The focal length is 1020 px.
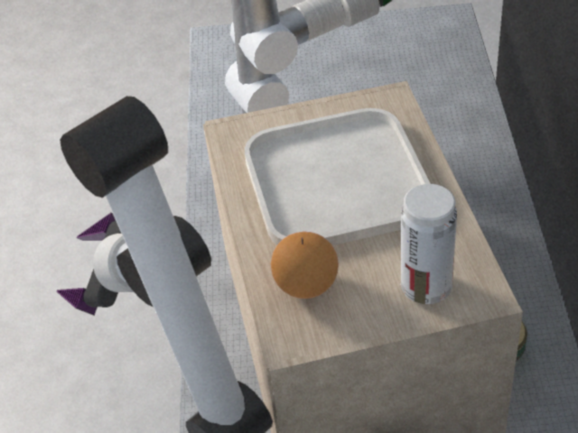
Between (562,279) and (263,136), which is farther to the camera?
(562,279)

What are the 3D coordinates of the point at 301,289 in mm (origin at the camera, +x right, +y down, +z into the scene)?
(15, 88, 1232)

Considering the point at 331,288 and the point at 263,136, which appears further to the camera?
the point at 263,136

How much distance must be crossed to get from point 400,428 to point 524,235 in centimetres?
48.5

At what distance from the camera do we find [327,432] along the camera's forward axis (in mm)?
1323

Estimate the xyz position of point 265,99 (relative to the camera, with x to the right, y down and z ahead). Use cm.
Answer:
(-4.0, -20.2, 176.7)

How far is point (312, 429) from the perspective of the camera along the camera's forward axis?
131.0 centimetres

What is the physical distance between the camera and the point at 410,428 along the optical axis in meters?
1.361

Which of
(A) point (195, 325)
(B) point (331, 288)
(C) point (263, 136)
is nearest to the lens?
(A) point (195, 325)

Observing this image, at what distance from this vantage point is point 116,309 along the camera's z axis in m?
2.829

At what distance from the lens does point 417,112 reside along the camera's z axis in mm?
1507

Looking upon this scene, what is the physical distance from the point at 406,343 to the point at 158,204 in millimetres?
364

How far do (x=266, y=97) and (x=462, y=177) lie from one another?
1.224 ft

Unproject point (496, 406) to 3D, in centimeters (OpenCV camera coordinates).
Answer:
(28.0, 25.7, 137.2)

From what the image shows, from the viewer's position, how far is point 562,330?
5.089 ft

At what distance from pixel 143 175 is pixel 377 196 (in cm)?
44.6

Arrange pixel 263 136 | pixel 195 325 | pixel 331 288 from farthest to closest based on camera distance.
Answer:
1. pixel 263 136
2. pixel 331 288
3. pixel 195 325

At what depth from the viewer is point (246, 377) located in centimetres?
153.6

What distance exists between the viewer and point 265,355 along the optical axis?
1.218 m

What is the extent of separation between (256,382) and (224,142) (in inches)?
14.22

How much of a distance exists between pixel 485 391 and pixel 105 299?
1.666 ft

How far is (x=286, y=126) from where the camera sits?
1.478m
